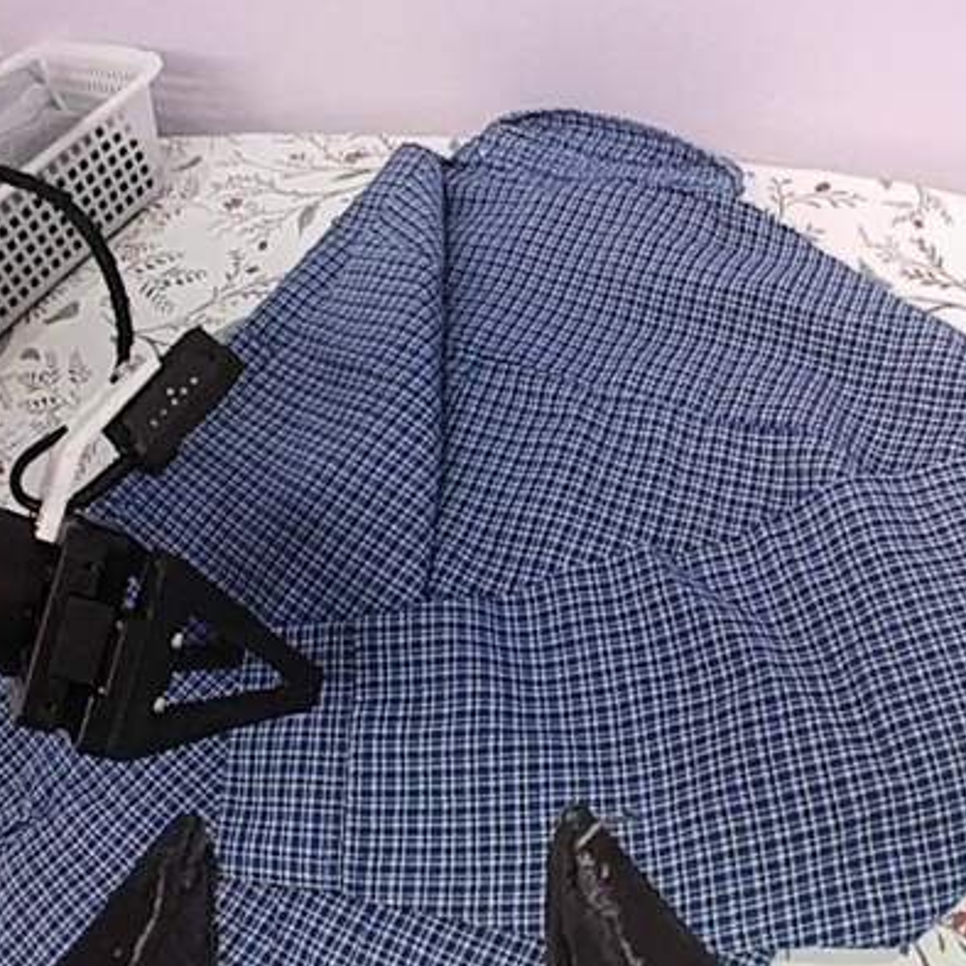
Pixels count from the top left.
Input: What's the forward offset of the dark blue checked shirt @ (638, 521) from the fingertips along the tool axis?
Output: 22.0 cm
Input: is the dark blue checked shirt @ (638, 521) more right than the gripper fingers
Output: yes
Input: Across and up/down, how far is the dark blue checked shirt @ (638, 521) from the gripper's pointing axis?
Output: 11.2 cm to the right / 9.2 cm down
